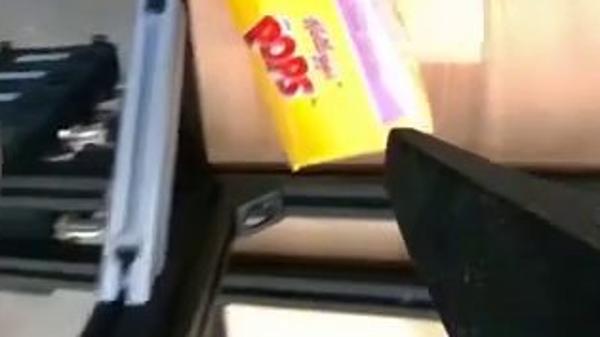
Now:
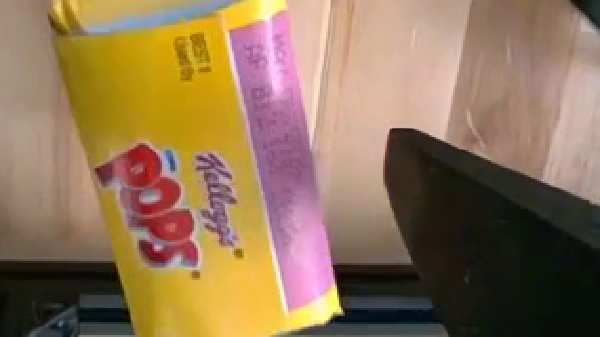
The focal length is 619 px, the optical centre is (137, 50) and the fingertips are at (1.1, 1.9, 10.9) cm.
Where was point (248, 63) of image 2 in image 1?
out of view
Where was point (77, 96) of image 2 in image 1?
out of view
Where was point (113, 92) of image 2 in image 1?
out of view
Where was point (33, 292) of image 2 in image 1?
[243, 183]
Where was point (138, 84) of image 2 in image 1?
out of view
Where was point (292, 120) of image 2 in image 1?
out of view
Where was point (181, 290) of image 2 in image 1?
[306, 111]
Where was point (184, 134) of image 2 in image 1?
[293, 6]
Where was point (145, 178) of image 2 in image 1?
[272, 36]
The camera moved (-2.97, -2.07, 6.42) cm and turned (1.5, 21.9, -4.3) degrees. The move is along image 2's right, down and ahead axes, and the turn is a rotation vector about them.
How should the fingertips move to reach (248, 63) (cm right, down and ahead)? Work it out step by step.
Match in image 1: out of view, so can't triangulate
Depth by eye ≈ 10.2 cm
Right of the camera = (x − centre x) × depth ÷ focal length = (248 − 137) × 10.2 ÷ 619 = 1.8 cm
Down from the camera = (y − centre y) × depth ÷ focal length = (63 − 50) × 10.2 ÷ 619 = 0.2 cm
From the fingertips = (right, down, depth) − fingertips = (1.8, 0.2, 10.2) − (1.1, 1.9, 10.9) = (0.7, -1.7, -0.7) cm
Is that point where the fingertips would close? maybe
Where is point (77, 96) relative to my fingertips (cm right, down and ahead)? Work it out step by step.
Match in image 1: out of view, so can't triangulate
Depth by eye ≈ 10.7 cm
Right of the camera = (x − centre x) × depth ÷ focal length = (77 − 137) × 10.7 ÷ 619 = -1.0 cm
Down from the camera = (y − centre y) × depth ÷ focal length = (96 − 50) × 10.7 ÷ 619 = 0.8 cm
From the fingertips = (right, down, depth) − fingertips = (-1.0, 0.8, 10.7) − (1.1, 1.9, 10.9) = (-2.1, -1.1, -0.2) cm
Is that point where the fingertips would close? maybe
